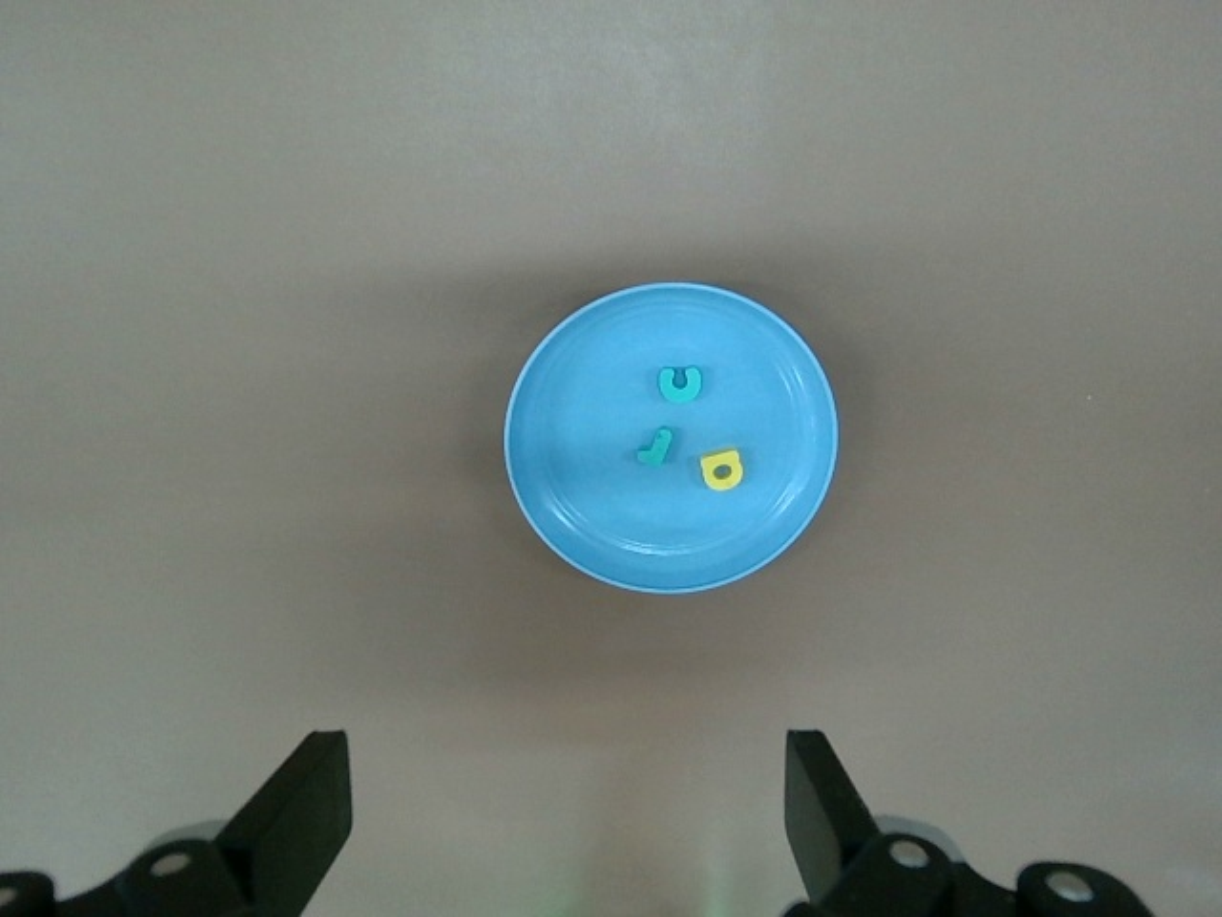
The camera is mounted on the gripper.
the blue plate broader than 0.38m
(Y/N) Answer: N
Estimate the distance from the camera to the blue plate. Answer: 0.467m
